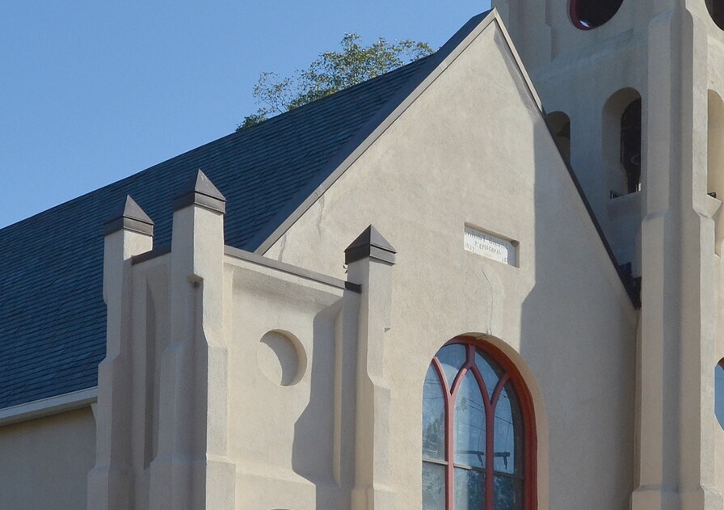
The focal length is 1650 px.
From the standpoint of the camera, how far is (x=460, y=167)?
840 inches

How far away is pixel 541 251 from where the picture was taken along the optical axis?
22.3 m

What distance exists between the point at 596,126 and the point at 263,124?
200 inches

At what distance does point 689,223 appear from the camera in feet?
76.8

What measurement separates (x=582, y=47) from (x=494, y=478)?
7.74 metres

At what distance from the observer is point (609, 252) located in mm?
23373

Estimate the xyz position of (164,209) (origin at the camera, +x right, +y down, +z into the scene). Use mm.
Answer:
(-2862, -655, 23979)

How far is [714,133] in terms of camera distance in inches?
991

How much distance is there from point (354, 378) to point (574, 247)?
18.1 ft

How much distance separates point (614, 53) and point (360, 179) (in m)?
6.70

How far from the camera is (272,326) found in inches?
706

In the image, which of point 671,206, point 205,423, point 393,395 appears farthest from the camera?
point 671,206

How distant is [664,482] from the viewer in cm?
2248

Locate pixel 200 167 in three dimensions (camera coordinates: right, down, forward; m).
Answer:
(-2.45, -1.32, 25.13)

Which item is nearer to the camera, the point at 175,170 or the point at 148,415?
the point at 148,415

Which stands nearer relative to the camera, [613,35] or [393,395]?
[393,395]

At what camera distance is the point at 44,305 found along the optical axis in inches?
926

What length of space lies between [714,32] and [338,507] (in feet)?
36.2

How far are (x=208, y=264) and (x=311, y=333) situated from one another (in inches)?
74.0

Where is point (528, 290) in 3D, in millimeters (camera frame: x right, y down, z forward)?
(2205, 472, 21877)

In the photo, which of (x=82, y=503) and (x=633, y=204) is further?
(x=633, y=204)

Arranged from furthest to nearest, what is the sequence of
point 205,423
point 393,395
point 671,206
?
point 671,206, point 393,395, point 205,423

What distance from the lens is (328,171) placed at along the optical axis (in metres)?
19.5
